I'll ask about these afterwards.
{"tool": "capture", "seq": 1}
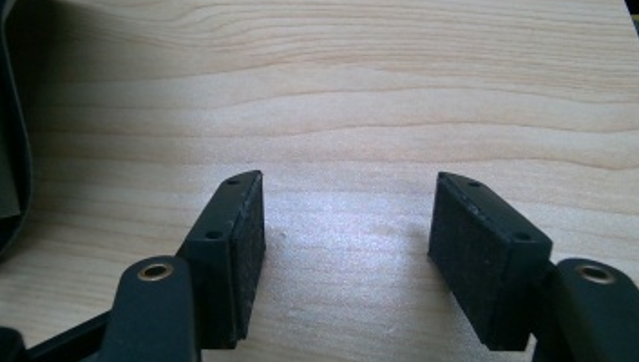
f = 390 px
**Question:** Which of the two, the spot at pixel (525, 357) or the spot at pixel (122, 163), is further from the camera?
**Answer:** the spot at pixel (122, 163)

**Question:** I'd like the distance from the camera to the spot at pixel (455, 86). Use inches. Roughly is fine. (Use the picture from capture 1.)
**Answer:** 5 inches

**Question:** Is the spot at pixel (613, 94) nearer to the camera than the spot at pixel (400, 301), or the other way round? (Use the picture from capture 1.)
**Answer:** the spot at pixel (400, 301)

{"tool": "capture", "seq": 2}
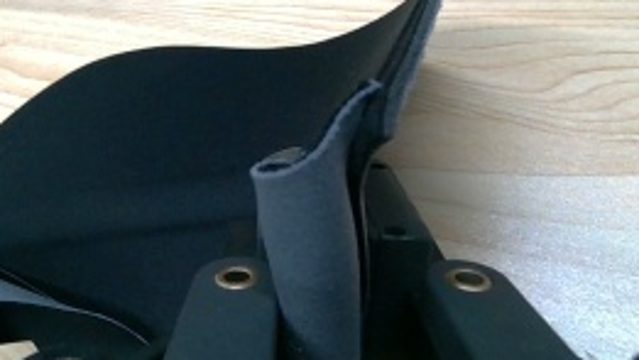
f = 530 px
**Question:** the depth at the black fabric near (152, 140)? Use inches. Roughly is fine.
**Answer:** 8 inches

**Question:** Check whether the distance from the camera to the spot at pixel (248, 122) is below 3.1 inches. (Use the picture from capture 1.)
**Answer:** no

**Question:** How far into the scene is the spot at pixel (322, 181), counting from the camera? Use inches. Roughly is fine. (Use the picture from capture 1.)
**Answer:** 5 inches

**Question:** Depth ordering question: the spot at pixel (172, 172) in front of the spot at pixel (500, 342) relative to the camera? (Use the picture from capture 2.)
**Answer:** no

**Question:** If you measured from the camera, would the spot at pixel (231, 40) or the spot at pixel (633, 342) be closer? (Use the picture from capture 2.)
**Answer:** the spot at pixel (633, 342)

